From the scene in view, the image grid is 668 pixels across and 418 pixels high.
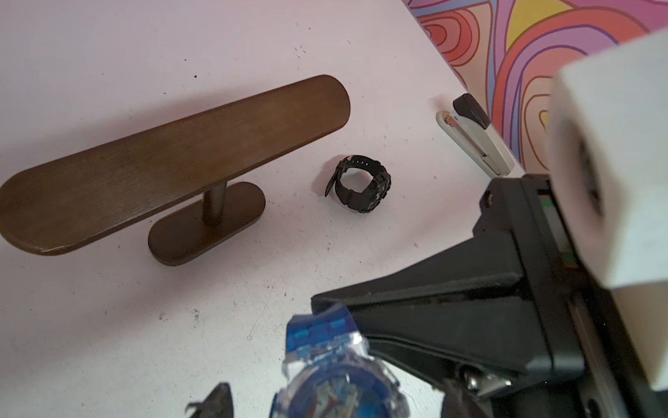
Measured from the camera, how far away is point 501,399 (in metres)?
0.132

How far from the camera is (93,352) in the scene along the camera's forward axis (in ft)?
0.899

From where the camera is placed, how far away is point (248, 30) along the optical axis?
49.8cm

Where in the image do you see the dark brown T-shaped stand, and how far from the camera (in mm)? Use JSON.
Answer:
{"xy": [170, 164], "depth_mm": 206}

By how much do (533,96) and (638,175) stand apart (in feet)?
2.287

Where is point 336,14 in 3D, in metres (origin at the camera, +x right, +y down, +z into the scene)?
(0.005, -0.330, 0.596)

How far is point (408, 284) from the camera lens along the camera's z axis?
0.398ft

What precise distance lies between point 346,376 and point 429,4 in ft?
2.711

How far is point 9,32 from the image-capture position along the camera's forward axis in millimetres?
362

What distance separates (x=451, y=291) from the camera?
118 mm

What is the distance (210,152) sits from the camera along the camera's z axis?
22.0 centimetres

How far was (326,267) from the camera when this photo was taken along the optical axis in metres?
0.385

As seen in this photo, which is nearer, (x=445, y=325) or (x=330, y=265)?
(x=445, y=325)

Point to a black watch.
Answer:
(360, 181)

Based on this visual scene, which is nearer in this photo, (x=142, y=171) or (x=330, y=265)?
(x=142, y=171)

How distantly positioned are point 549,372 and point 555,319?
0.60 inches

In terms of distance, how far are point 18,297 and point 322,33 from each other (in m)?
0.517

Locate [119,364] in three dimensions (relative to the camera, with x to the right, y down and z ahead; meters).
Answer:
(-0.186, 0.127, 0.277)
